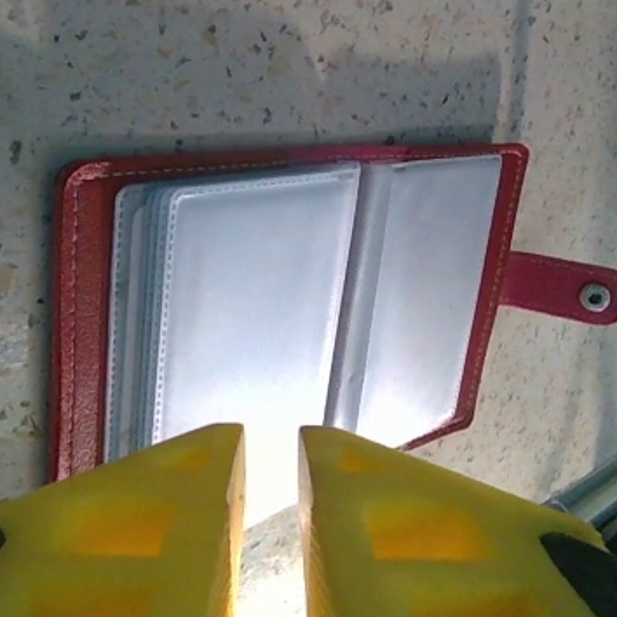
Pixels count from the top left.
<question>To slide the red cover at x=542, y=283 away from the centre of the photo, which side of it should you push on, right or left?</question>
<answer>left</answer>
<question>After giving the photo a quarter turn to the left, is the gripper below or above the metal snap at x=593, y=295?</question>
<answer>below</answer>
<question>Were the photo reflected across its horizontal midline, where would the red cover at x=542, y=283 end up, left or right?</question>
<answer>right</answer>
